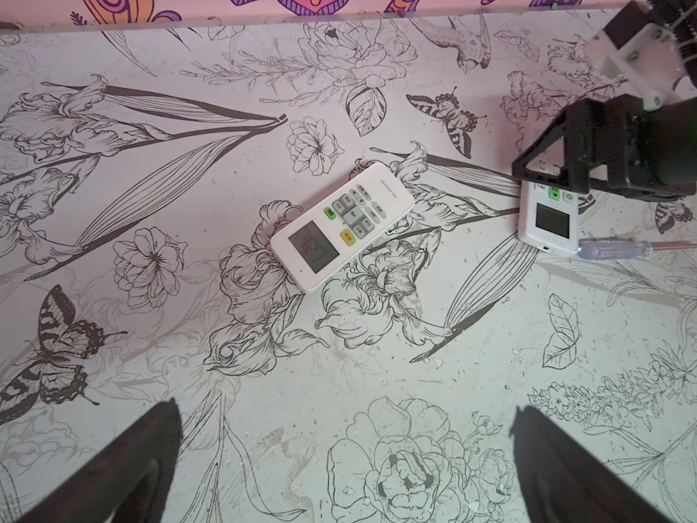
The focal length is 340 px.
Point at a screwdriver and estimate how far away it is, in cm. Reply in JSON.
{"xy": [599, 248], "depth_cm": 33.5}
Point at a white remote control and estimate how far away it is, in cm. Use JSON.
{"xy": [328, 235], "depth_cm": 29.1}
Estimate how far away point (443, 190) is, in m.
0.349
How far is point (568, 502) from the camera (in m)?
0.074
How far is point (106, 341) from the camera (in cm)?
25.0
